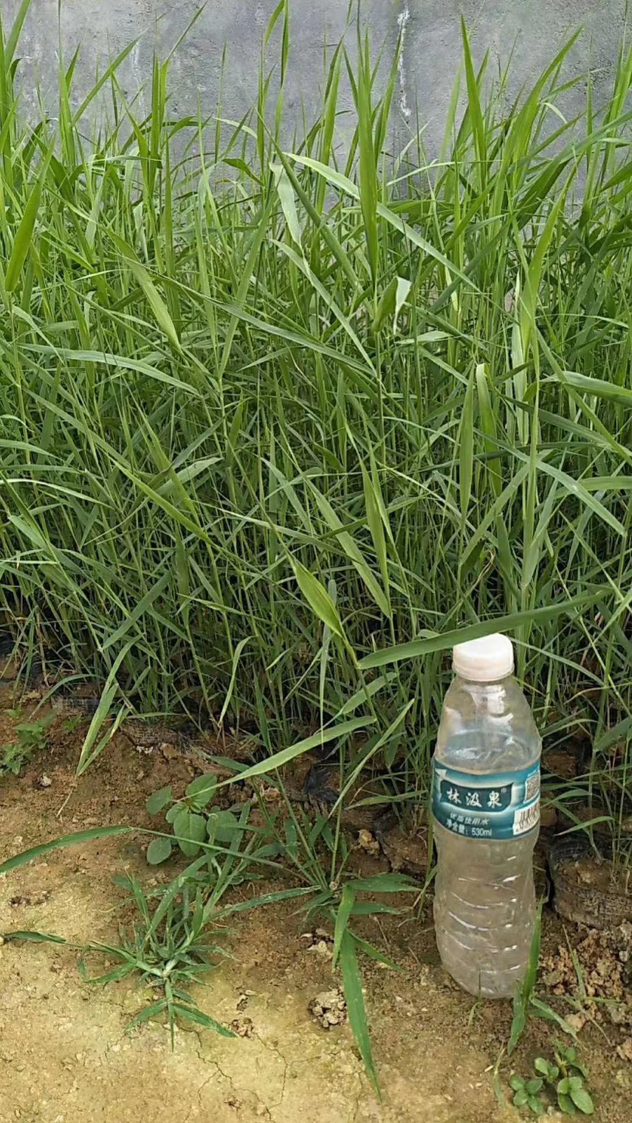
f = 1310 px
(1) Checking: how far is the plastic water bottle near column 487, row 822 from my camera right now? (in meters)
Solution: ~0.759 m
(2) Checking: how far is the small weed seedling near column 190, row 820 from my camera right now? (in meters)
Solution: ~0.907 m
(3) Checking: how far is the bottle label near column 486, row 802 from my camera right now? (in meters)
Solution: ~0.756 m
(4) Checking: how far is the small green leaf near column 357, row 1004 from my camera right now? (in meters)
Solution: ~0.773 m
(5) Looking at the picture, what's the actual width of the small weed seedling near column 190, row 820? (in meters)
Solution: ~0.058 m
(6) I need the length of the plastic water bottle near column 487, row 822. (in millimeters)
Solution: ~221 mm
